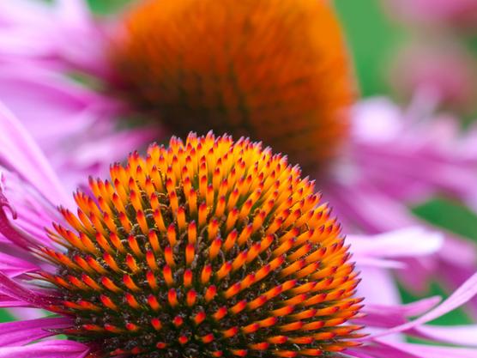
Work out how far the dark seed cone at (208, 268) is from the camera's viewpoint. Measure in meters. 0.174 metres
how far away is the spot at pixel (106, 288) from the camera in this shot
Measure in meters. 0.173 metres
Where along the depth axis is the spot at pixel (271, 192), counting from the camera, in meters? 0.186 metres
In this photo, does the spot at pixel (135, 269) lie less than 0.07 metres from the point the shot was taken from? Nope
